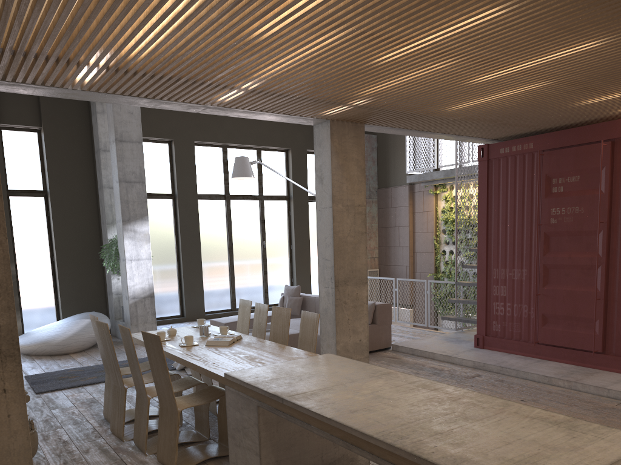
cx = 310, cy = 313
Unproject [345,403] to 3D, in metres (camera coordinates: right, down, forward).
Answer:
(0.21, 0.55, 3.23)

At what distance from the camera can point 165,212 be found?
12.5 metres

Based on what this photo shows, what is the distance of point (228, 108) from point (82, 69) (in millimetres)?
1640

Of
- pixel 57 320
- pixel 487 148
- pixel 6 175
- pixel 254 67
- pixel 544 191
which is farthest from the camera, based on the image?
pixel 57 320

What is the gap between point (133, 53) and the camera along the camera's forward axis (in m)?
3.84

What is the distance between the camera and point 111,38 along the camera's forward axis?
353 cm

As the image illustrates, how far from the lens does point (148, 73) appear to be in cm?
423

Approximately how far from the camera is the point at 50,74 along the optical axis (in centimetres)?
422

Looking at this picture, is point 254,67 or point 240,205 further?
point 240,205

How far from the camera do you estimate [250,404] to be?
3.77m

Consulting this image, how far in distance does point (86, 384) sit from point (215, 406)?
101 inches

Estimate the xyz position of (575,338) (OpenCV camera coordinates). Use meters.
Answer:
(3.51, 0.34, 7.04)

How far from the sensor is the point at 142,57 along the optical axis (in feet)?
12.8

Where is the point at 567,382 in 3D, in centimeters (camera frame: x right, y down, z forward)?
(311, 84, 642)

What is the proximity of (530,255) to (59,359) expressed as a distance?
7730 millimetres

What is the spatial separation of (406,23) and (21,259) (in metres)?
9.78

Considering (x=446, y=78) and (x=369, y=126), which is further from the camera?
(x=369, y=126)

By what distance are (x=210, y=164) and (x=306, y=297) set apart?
4.91m

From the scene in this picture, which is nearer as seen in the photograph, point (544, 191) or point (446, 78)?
point (446, 78)

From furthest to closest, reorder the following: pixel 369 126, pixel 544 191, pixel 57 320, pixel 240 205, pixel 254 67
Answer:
pixel 240 205 > pixel 57 320 > pixel 544 191 > pixel 369 126 > pixel 254 67

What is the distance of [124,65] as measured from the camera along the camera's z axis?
4.03m

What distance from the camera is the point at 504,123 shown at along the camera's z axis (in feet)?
21.9

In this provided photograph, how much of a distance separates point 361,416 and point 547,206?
5.48 meters
